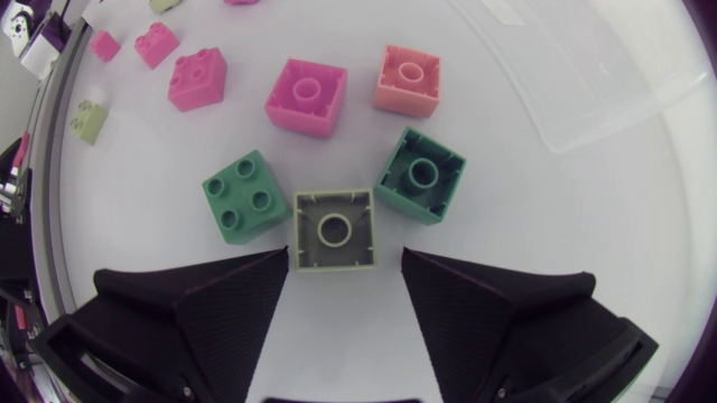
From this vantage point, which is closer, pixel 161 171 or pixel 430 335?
pixel 430 335

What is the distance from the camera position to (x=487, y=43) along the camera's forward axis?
0.153 metres

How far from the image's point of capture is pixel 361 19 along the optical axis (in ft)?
0.503

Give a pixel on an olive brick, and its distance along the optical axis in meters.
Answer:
[334,228], 0.103 meters

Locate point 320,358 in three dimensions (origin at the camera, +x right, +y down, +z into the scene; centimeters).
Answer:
(-1.3, 8.3, 10.4)

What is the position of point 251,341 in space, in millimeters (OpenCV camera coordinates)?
(-34, 54, 73)

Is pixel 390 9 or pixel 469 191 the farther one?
pixel 390 9

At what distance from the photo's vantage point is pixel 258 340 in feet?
0.258

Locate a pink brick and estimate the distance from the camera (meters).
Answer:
(307, 95), 0.120 meters

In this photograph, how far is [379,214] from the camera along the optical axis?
12.1 cm

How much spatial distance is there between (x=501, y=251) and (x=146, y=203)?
208mm

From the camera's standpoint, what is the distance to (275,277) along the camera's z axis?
0.095m

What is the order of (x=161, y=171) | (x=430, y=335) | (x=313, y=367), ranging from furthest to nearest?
(x=161, y=171), (x=313, y=367), (x=430, y=335)

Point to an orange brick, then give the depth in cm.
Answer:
[408,80], 11.6 cm

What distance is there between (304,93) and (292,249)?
76 millimetres

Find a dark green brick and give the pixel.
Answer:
(420, 175)

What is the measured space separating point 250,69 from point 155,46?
93 millimetres

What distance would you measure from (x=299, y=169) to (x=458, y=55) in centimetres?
13.3

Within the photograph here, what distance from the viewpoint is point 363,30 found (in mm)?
150

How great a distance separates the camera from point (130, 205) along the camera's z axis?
0.119 meters

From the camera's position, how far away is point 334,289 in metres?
0.113
